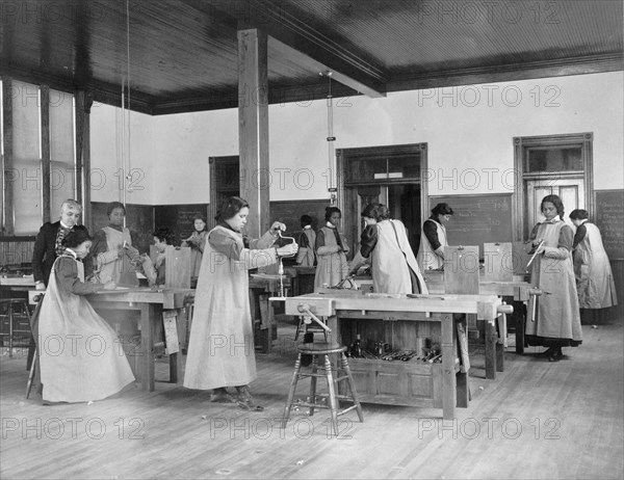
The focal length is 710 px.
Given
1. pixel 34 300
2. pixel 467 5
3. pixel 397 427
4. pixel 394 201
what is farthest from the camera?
pixel 394 201

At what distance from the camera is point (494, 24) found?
902cm

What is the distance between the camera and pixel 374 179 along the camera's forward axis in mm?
12000

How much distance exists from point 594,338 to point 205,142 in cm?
767

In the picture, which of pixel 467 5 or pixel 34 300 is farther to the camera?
pixel 467 5

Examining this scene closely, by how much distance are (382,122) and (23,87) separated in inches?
224

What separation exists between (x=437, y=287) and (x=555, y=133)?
440 centimetres

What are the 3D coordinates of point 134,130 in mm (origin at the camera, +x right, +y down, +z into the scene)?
(-3318, -2053, 13312)

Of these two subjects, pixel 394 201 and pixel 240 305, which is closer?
pixel 240 305

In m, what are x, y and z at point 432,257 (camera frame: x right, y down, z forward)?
(1.46, 0.21, 8.66)

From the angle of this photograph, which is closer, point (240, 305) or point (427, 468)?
point (427, 468)

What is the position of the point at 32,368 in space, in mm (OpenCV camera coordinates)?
(-2324, 1069, 5922)

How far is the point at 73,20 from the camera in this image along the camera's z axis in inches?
345

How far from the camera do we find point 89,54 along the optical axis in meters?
10.3

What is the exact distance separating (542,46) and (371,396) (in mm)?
6802

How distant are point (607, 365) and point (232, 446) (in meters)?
4.32

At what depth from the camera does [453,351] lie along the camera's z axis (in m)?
5.09

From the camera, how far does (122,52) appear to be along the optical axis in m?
10.2

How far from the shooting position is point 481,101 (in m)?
11.4

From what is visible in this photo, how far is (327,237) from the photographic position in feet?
31.2

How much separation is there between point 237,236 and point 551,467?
2715mm

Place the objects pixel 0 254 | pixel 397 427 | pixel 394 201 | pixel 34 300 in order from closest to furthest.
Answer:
pixel 397 427 < pixel 34 300 < pixel 0 254 < pixel 394 201

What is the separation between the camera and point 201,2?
24.6 ft
